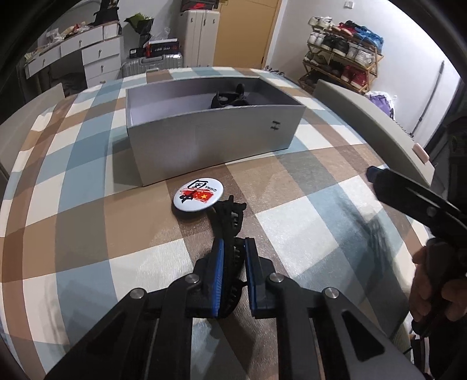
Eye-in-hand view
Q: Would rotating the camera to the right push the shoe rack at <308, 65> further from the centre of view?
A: No
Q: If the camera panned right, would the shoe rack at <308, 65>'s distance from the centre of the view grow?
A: No
